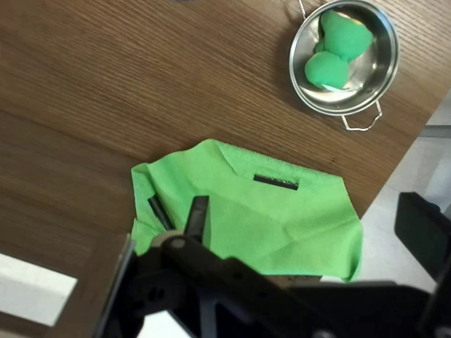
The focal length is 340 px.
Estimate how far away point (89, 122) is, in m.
0.353
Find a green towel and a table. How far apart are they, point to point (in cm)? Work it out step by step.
Green towel: pixel (256, 216), depth ≈ 39.5 cm
Table: pixel (134, 94), depth ≈ 34.7 cm
Offset across the image ≈ 18.0 cm
Depth offset = 39.5 - 34.7 = 4.8 cm
Distance = √(offset across the image² + depth offset²) = √(18.0² + 4.8²) = 18.6 cm
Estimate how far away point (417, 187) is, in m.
1.217
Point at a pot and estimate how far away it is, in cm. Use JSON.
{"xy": [371, 74], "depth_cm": 34.9}
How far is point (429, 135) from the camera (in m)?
1.112
